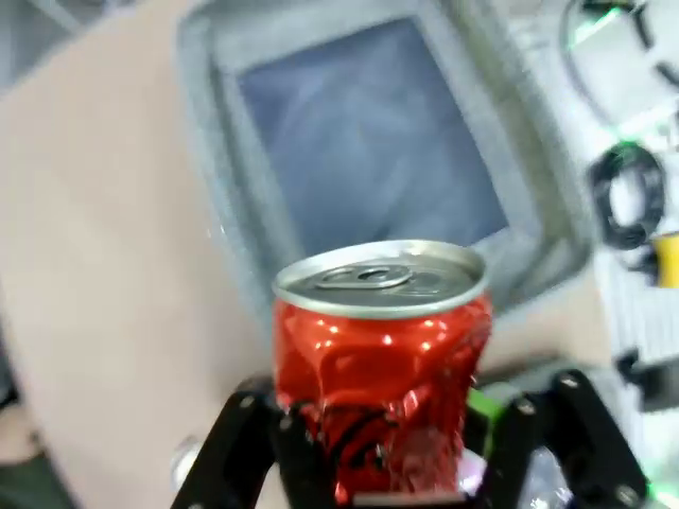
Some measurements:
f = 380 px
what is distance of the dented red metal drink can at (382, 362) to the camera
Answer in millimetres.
It's 91 millimetres away.

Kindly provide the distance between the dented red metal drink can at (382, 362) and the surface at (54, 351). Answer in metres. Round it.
0.35 metres

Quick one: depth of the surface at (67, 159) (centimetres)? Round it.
I'd say 29 centimetres.

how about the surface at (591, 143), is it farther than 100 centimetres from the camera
no

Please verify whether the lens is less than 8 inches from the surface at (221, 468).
yes

